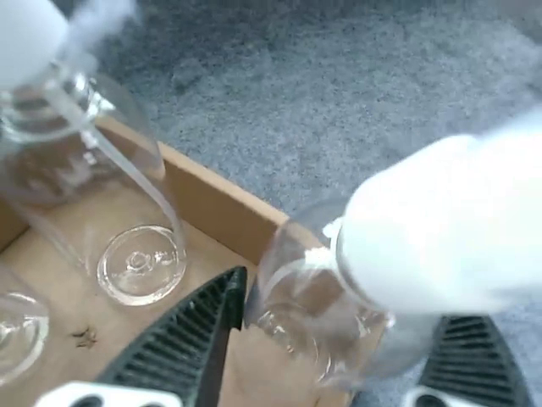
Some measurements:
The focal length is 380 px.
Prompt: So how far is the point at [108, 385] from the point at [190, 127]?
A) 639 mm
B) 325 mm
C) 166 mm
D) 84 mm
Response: C

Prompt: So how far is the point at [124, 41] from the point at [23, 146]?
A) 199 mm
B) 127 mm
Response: A

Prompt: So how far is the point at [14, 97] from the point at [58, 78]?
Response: 9 mm

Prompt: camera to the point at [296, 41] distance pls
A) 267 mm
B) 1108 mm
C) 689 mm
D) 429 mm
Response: A

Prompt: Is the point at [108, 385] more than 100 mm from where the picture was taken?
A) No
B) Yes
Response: A

